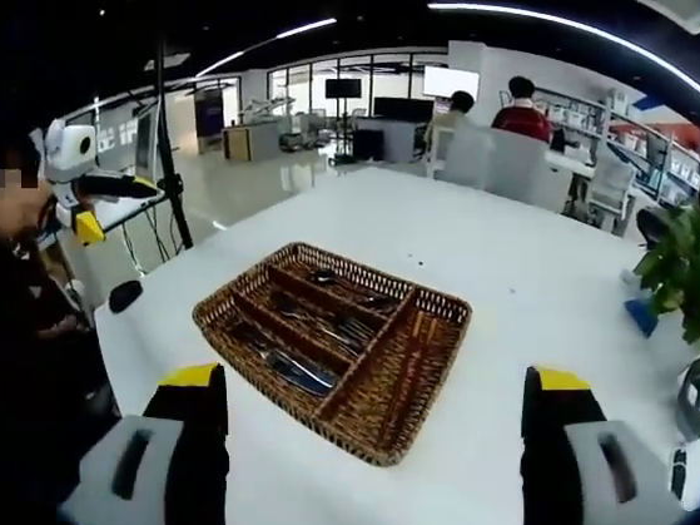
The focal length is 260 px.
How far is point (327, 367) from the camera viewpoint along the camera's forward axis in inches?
12.80

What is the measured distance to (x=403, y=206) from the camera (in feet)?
2.551

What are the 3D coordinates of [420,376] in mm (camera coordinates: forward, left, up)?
(317, -90, -152)

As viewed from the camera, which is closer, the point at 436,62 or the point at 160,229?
the point at 160,229

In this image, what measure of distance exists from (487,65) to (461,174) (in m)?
4.161

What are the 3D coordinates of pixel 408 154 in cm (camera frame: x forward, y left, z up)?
(406.3, -96.3, 179.8)

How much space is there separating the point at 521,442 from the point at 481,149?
1.113 meters

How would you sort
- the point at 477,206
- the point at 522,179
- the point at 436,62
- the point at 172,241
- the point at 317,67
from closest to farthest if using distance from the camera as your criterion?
the point at 477,206
the point at 522,179
the point at 172,241
the point at 436,62
the point at 317,67

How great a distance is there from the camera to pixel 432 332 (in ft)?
1.230

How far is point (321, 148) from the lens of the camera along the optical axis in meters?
5.300

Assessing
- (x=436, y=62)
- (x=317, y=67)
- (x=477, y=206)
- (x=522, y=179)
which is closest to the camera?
(x=477, y=206)

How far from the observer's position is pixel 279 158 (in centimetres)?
476.3

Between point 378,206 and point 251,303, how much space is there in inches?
20.34

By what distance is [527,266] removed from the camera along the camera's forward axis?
0.510 m

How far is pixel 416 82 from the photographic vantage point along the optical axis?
14.708 ft

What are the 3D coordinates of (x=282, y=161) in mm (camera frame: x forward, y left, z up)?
(4591, 1296, 1886)

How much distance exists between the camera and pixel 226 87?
5055mm

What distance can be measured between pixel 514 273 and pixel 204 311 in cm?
60.1

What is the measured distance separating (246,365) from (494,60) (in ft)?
17.279

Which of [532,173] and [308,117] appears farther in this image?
[308,117]

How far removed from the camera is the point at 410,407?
0.279 metres

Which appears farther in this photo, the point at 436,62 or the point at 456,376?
the point at 436,62

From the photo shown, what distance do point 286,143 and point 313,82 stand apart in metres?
1.833
